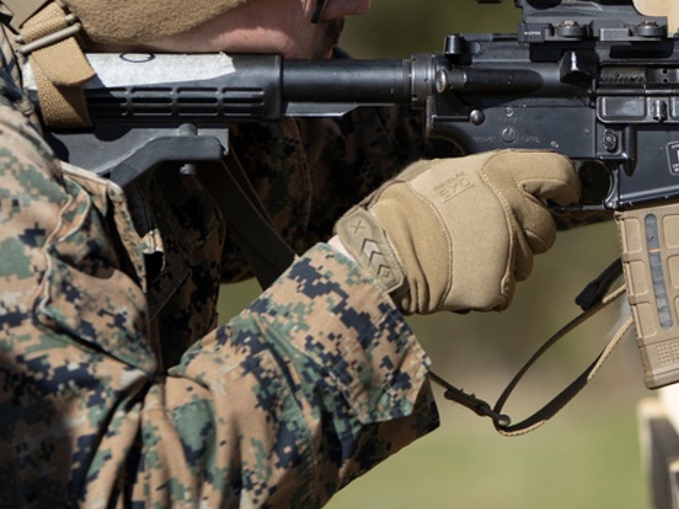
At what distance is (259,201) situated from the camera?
18.1 feet

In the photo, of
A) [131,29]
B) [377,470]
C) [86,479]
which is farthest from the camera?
[377,470]

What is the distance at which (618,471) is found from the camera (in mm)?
14631

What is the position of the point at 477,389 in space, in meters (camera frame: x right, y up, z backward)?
(0.79, -0.77, -17.15)

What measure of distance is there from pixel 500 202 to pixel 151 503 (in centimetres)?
100

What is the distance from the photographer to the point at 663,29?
490 cm

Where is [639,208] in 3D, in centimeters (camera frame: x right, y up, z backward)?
(50, 8, -499)

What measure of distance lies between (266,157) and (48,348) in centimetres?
182

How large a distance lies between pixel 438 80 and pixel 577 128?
251 mm

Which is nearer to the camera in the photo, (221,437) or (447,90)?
(221,437)

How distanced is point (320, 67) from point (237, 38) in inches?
6.4

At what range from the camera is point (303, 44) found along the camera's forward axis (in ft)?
16.7

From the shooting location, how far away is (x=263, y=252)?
5.25m

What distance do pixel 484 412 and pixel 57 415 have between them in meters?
1.43

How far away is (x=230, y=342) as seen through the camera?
425 cm

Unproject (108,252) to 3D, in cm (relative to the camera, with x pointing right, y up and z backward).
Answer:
(-33, 0, -430)

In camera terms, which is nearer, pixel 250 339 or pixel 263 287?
pixel 250 339

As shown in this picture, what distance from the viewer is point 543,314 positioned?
17587mm

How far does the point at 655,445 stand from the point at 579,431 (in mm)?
9371

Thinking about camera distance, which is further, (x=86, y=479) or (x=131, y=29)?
(x=131, y=29)

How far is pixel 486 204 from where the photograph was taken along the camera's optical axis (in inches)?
185

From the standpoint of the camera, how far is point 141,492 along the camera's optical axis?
3.98 metres

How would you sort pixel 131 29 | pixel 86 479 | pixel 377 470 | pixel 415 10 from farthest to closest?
pixel 415 10
pixel 377 470
pixel 131 29
pixel 86 479
